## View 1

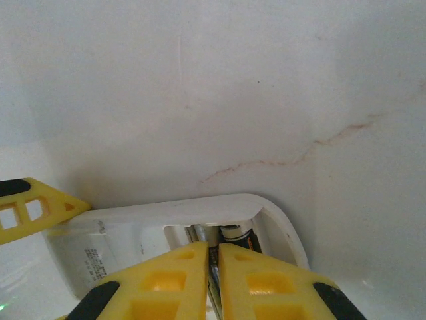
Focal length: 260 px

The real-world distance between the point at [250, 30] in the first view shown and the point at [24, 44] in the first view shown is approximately 12.6cm.
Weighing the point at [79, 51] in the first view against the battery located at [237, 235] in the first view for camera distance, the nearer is the battery located at [237, 235] in the first view.
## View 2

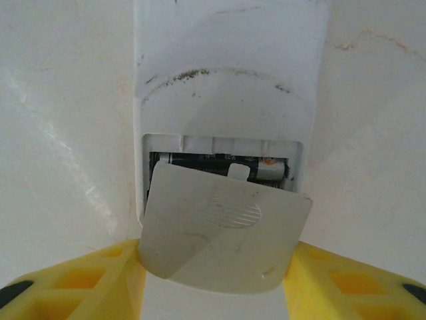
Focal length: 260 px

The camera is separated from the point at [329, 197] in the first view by 7.9cm.
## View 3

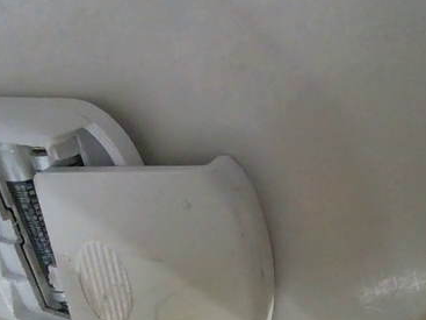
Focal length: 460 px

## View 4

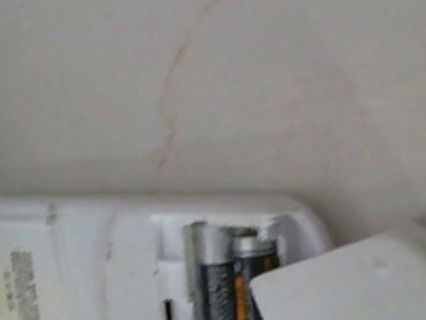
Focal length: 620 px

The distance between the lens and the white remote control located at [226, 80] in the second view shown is 7.4cm.
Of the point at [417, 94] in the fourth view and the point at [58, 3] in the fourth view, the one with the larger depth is the point at [58, 3] in the fourth view.
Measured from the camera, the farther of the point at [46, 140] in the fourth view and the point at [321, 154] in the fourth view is the point at [46, 140] in the fourth view.
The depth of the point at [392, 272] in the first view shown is 7.6cm.
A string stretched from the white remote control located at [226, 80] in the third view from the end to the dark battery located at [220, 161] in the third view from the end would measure 2.5cm.
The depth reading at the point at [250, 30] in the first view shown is 7.6cm.
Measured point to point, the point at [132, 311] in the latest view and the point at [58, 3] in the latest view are 9.3cm apart.
